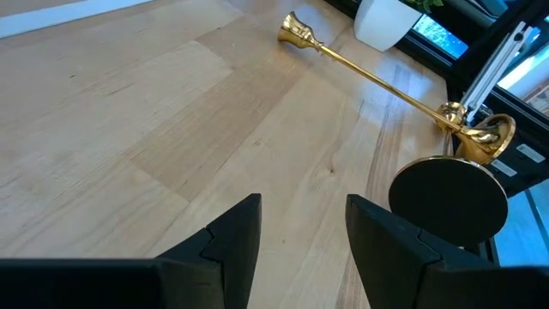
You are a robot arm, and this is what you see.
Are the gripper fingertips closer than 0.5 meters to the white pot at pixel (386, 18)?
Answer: Yes.
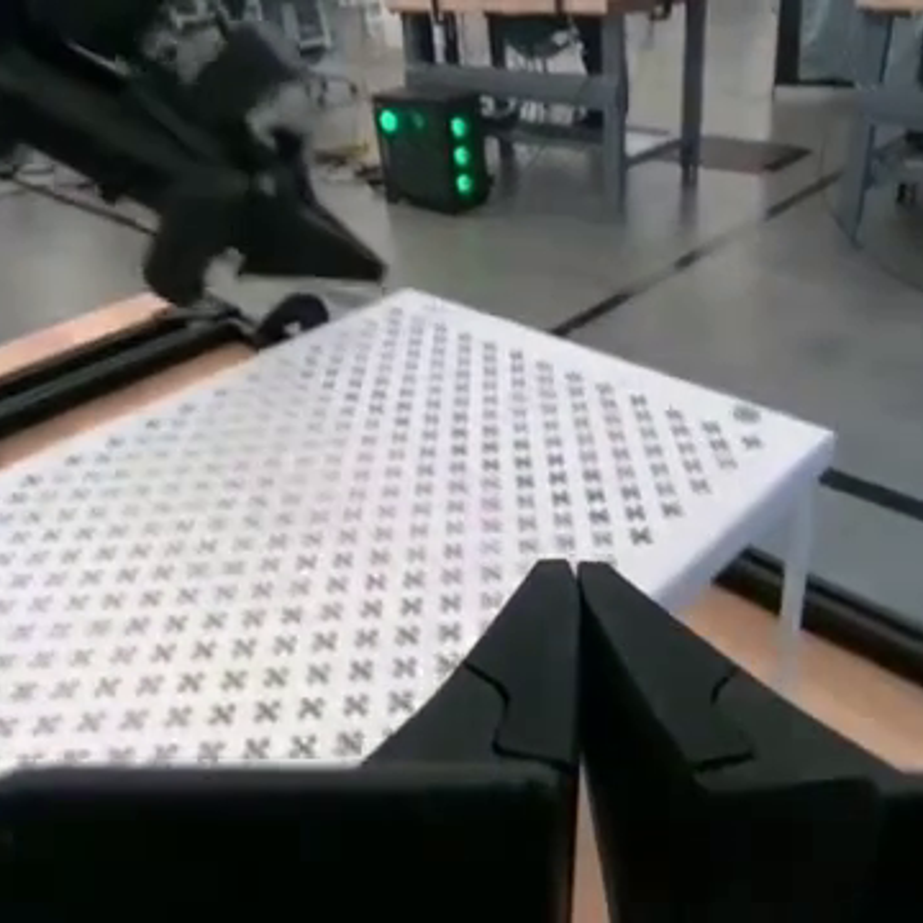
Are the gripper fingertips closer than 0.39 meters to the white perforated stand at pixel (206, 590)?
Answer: Yes.
